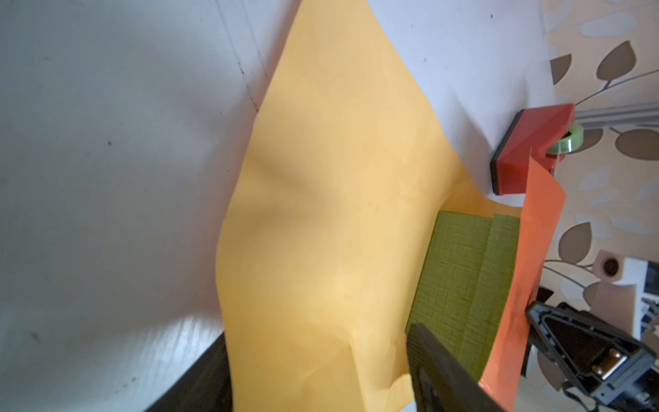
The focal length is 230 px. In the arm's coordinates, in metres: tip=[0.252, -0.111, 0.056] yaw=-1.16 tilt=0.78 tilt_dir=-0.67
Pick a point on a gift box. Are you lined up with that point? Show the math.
Gift box: pixel (460, 285)
Spot straight below the gripper: (269, 293)
Offset right in the image ≈ 0.166 m
Offset up in the image ≈ -0.032 m (measured parallel to the ground, though from here the point appears above the landing spot)
Image right, in the arm's axes = (cos(yaw), sin(yaw)) = (cos(-1.16), sin(-1.16)) = (0.399, -0.917)
Image up, in the arm's axes = (-sin(yaw), cos(yaw)) = (0.917, 0.399)
Move = offset right × image right + offset up × image up = 0.166 × (0.399, -0.917) + (-0.032) × (0.917, 0.399) = (0.037, -0.165) m
Target = tip + move = (0.252, -0.111) + (0.037, -0.165) = (0.289, -0.276) m
Length of the move = √(0.037² + (-0.165)²) = 0.169 m
Lined up (within 0.02 m)? 0.169 ≥ 0.02, so no
